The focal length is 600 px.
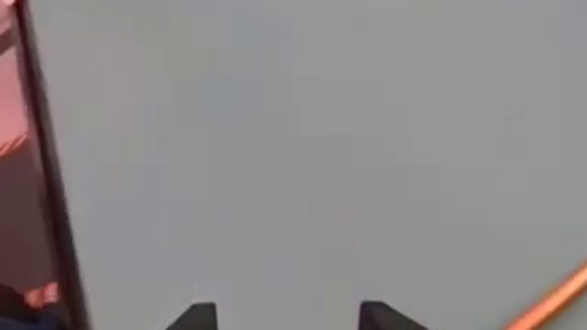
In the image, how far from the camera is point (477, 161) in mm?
232

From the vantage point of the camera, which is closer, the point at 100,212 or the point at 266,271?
the point at 266,271

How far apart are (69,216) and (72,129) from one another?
0.167 ft

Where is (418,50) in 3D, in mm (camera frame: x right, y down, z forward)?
(50, -46, 257)

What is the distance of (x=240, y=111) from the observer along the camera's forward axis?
285 millimetres

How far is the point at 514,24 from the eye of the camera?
24.3 cm

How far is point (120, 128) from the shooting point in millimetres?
314

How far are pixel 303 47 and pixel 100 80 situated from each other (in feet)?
0.401

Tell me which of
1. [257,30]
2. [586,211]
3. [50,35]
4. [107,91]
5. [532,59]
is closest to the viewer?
[586,211]

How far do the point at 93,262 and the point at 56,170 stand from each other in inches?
2.46

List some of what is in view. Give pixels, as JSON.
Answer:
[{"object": "dark frame rail", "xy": [43, 231]}]

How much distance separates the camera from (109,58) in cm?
33.3

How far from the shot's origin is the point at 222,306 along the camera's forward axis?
257 millimetres

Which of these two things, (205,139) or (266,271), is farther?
(205,139)

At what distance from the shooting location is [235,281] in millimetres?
258

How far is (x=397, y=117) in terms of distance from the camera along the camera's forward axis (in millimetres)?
251

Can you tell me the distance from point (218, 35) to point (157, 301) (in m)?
0.134

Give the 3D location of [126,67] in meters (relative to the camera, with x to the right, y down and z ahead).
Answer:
(-0.091, -0.053, 0.325)
